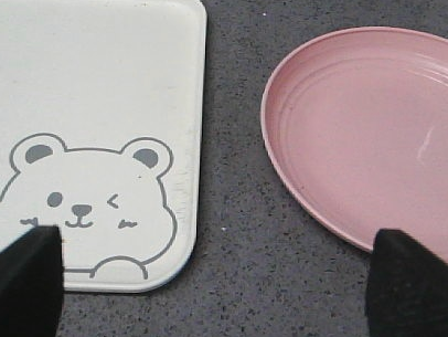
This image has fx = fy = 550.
the pink plate located at (408, 137) L-R distance from jaws: right 13.2 cm
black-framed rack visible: no
